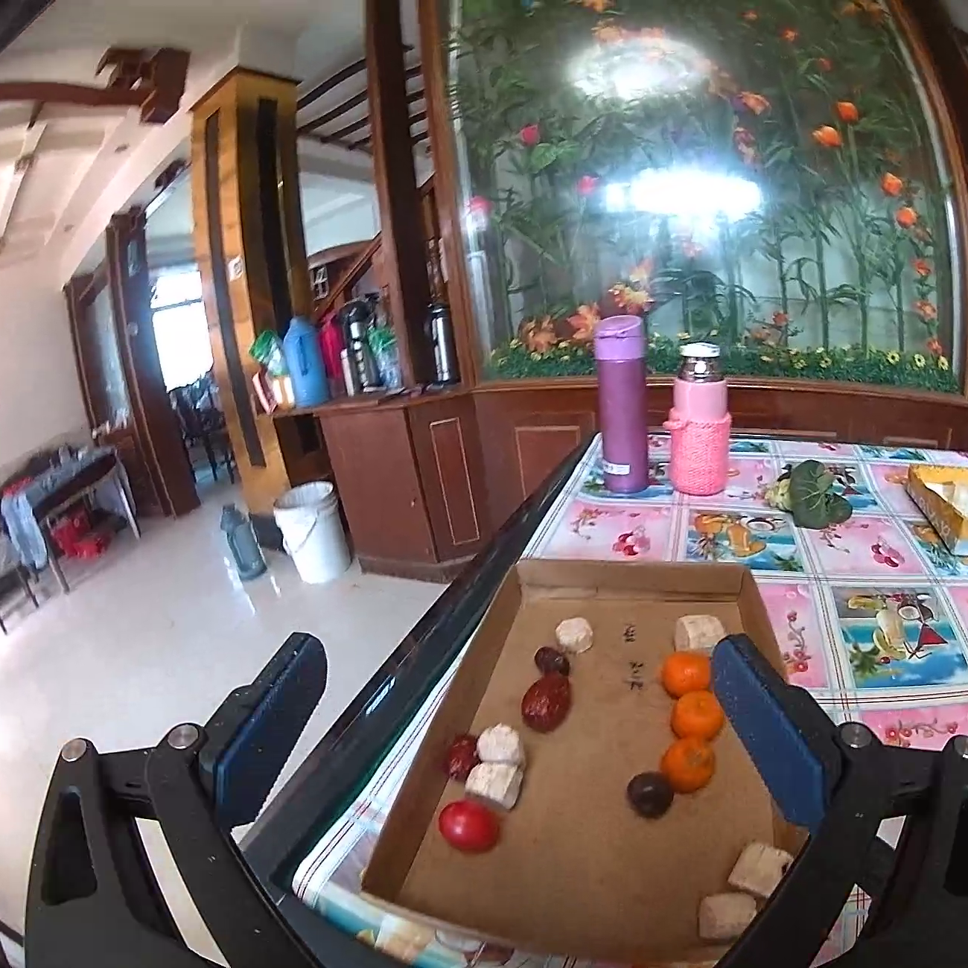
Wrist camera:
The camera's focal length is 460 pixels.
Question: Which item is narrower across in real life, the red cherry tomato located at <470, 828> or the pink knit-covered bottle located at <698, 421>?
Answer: red cherry tomato

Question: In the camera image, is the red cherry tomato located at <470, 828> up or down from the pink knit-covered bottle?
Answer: down

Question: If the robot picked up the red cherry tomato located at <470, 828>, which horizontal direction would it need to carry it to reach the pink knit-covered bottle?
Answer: right

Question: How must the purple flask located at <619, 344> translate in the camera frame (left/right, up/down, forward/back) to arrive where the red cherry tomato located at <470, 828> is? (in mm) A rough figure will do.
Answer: left 143 / down 350 / back 330

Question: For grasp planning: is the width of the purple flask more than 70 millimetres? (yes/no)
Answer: No

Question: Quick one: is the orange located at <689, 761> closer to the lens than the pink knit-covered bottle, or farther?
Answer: closer

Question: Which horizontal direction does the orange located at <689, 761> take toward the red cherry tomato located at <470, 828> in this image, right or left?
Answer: left

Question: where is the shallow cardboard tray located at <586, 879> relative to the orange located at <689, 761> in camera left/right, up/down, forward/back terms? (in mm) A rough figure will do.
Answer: left 57 / down 52 / back 33

